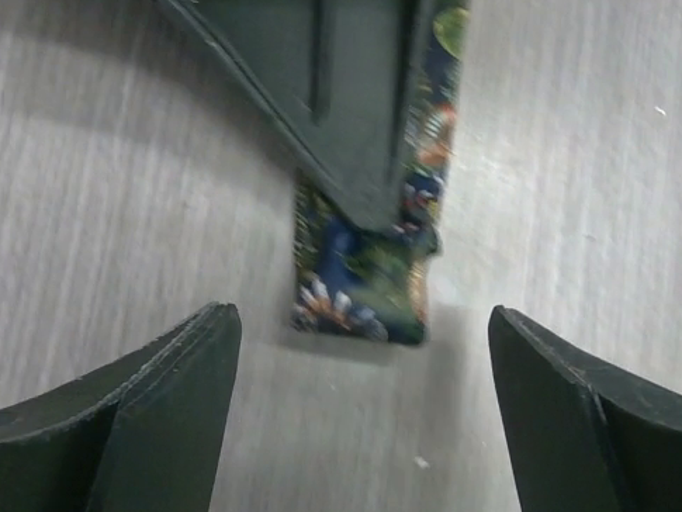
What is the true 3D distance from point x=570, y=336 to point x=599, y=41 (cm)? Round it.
~10 centimetres
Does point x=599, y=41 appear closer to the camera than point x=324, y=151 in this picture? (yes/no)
no
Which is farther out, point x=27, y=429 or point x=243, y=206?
point x=243, y=206
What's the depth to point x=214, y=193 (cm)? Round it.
~17 centimetres
